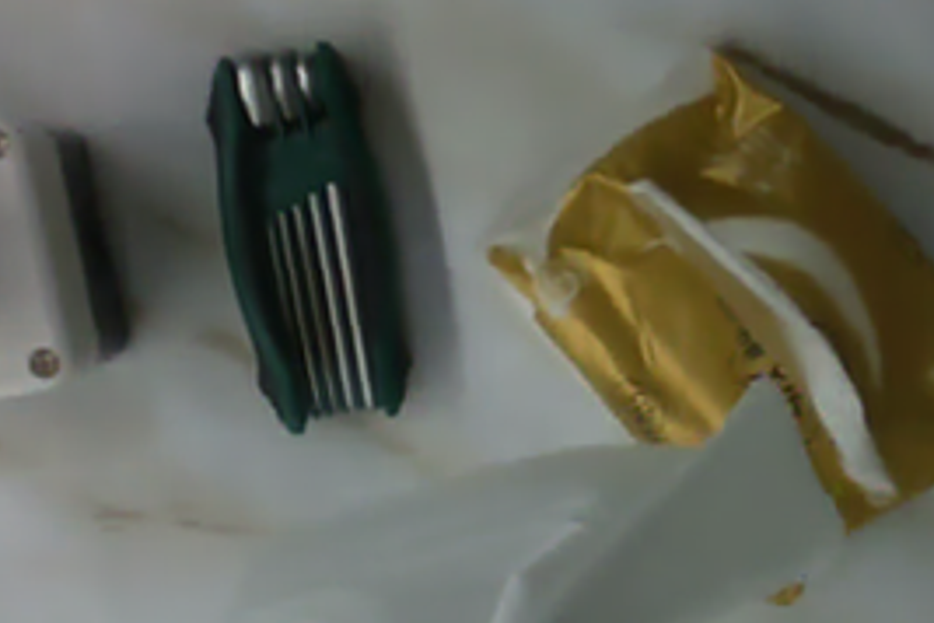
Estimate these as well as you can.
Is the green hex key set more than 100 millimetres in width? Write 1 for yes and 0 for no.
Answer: 0
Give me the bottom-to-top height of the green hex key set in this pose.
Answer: around 23 millimetres
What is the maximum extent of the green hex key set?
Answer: around 105 millimetres
